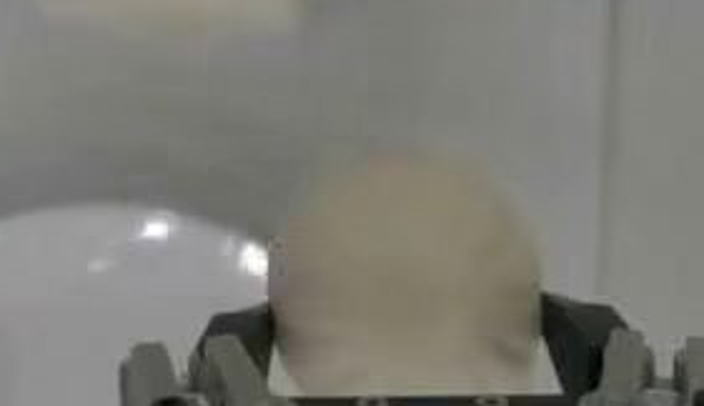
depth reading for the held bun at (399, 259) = 9 inches
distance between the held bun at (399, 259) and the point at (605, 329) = 2 inches
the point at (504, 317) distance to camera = 9 inches
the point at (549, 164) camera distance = 22 inches
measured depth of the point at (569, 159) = 22 inches
